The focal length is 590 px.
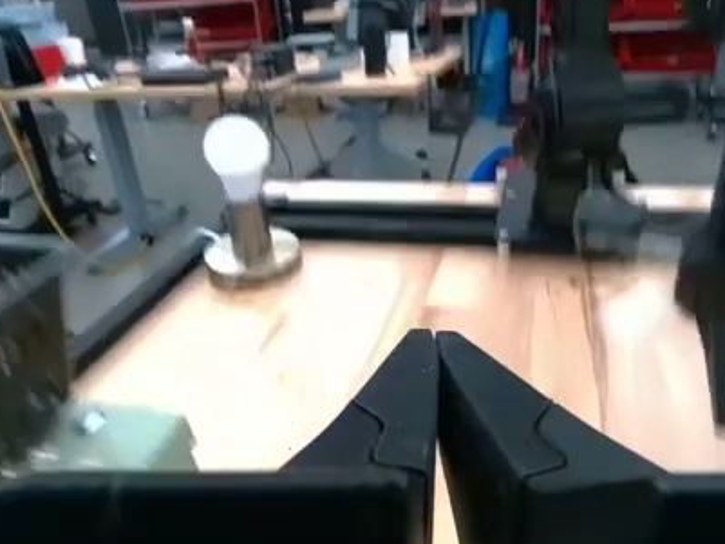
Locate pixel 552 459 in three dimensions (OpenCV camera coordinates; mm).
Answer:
(20, 19, 60)

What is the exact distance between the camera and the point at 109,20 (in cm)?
471.3

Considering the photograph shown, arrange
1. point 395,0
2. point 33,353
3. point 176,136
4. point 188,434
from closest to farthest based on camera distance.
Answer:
point 33,353 → point 188,434 → point 395,0 → point 176,136

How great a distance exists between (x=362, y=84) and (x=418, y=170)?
1069 millimetres

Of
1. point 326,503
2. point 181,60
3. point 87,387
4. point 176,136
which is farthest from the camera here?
point 176,136

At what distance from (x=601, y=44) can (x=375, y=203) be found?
30.0 cm

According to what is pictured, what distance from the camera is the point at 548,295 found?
51.0 cm

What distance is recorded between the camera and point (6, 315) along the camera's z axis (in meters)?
0.154

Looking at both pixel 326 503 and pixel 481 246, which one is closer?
pixel 326 503

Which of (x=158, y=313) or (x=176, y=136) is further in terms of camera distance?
(x=176, y=136)

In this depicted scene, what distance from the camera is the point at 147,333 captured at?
0.522 meters

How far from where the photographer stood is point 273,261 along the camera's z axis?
0.582 m

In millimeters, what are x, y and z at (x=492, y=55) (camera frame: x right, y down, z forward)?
(744, -1236, 3281)

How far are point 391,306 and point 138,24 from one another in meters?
4.879

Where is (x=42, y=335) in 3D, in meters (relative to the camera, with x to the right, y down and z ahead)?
(-0.090, 0.018, 0.168)

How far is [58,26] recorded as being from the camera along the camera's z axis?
2.395 meters

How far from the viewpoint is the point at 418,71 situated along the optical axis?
183.9 centimetres

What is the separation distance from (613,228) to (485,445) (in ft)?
0.845

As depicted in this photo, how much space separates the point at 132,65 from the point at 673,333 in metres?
2.403

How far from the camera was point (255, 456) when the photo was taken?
0.378 m

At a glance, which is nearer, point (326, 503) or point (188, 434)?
point (326, 503)

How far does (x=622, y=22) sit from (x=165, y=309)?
363.4 centimetres

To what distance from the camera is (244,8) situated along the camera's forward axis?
14.147 feet
